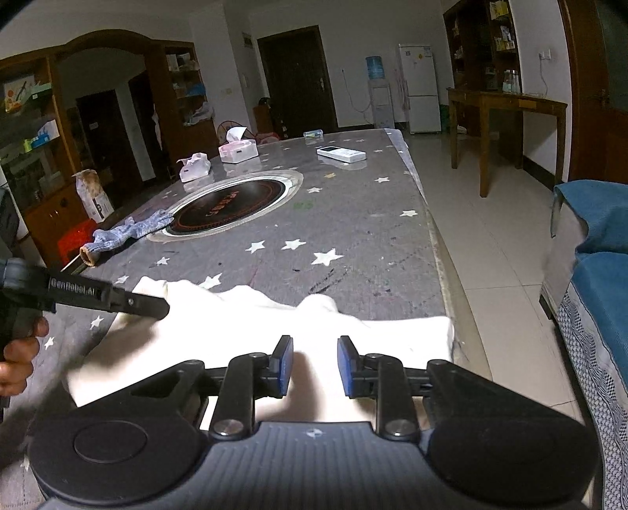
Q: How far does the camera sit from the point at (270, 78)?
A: 4.06 m or so.
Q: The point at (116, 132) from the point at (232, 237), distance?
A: Approximately 5.14 m.
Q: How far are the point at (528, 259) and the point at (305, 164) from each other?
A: Roughly 1.27 m in a straight line.
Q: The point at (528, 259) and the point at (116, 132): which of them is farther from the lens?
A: The point at (116, 132).
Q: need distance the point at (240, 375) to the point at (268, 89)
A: It comes to 5.17 m.
